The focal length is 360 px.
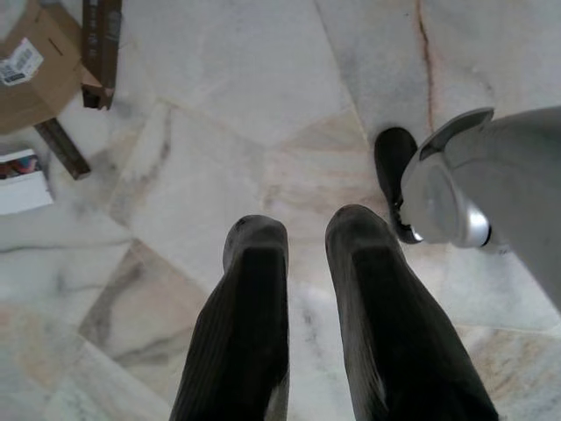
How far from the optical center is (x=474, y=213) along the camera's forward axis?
0.243 m

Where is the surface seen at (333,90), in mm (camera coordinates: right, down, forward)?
(81, -198, 595)

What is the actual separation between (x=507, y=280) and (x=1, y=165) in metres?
0.967

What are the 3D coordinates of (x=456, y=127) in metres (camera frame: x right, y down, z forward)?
(0.126, -0.061, 0.262)

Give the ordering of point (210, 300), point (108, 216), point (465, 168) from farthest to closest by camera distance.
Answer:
point (108, 216) → point (465, 168) → point (210, 300)

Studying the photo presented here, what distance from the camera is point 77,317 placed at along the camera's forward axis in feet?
2.821

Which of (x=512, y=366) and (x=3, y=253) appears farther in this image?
(x=3, y=253)

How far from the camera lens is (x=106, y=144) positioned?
702 millimetres

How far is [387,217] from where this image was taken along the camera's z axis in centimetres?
63.1

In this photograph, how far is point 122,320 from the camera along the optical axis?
0.830 metres

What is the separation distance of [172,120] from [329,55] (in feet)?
0.995

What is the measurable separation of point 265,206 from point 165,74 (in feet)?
0.973

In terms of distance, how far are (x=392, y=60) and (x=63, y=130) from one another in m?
0.629

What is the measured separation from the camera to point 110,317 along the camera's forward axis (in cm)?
83.7

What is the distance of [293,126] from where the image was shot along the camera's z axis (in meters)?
0.621

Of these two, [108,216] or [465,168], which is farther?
[108,216]

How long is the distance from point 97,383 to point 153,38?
830 millimetres

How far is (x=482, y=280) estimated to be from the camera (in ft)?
2.033

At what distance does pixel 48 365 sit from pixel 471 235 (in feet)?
3.517

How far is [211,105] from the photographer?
639 millimetres

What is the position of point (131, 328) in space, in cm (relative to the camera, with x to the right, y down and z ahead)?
(-35.8, 27.5, 83.1)

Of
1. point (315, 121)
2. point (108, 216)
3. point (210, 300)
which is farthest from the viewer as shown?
point (108, 216)

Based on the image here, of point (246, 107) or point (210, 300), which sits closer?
point (210, 300)
